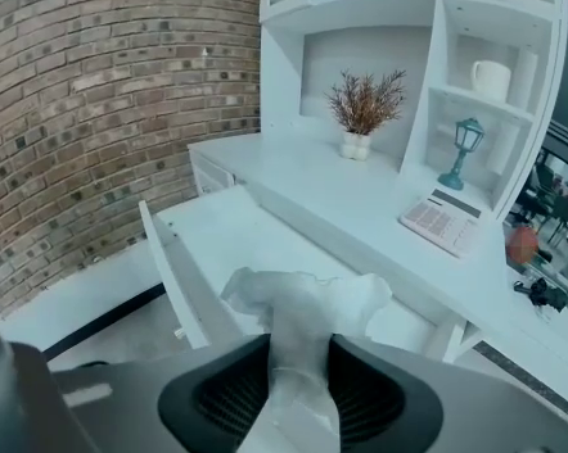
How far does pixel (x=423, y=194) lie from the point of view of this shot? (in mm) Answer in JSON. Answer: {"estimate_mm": 382}
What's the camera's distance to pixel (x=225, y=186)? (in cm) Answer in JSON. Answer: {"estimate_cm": 56.2}
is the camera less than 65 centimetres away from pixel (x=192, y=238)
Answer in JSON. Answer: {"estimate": true}
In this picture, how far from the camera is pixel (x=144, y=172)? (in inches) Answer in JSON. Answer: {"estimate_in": 31.0}
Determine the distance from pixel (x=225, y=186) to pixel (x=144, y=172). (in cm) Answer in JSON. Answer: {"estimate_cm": 53.0}
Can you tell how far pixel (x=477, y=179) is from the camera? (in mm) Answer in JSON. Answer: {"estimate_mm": 462}
